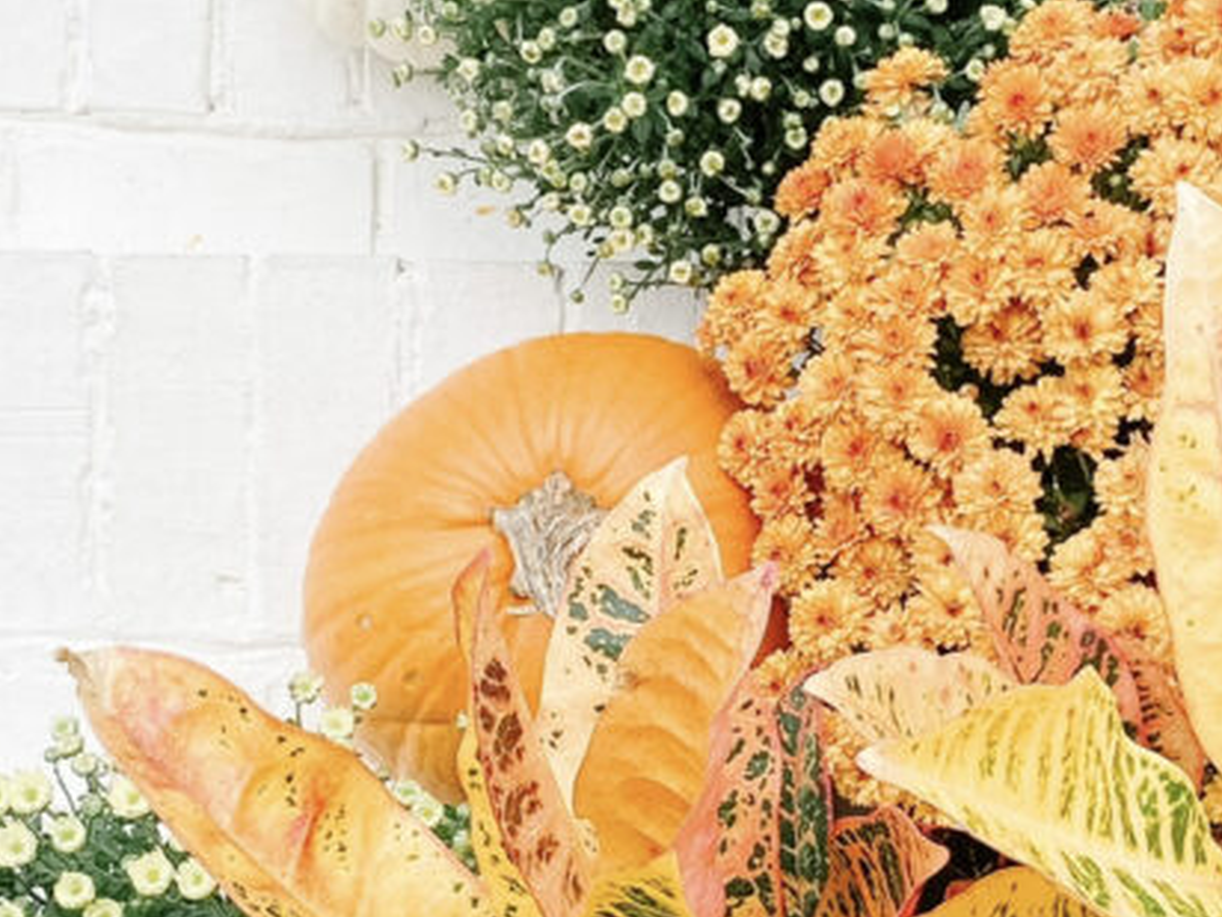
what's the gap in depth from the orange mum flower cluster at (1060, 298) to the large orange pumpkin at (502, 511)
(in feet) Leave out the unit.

0.9

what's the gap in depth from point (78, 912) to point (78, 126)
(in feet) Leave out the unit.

1.7

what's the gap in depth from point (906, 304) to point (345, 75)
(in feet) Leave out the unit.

1.5

